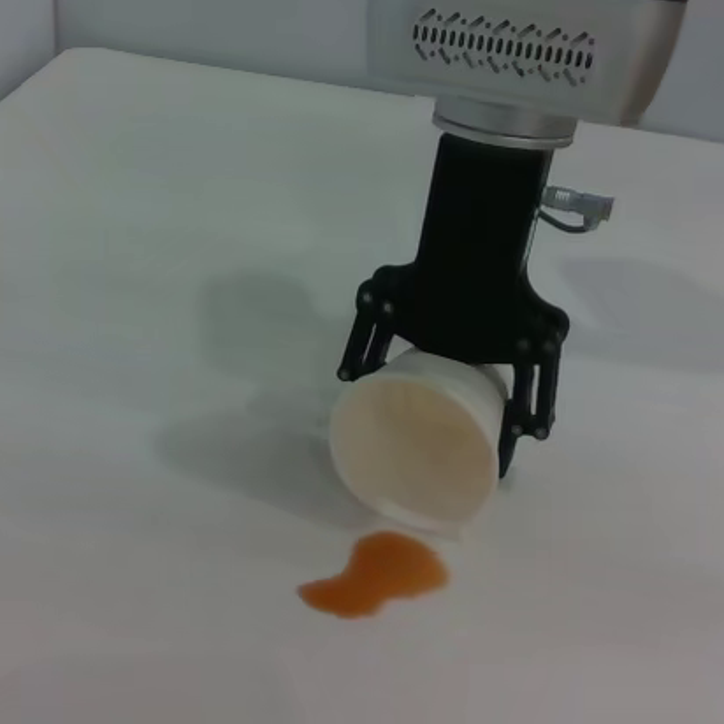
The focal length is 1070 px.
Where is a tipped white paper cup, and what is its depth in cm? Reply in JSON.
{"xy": [420, 443], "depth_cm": 43.3}
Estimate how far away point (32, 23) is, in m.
0.838
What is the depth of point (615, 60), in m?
0.357
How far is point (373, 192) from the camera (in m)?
0.724
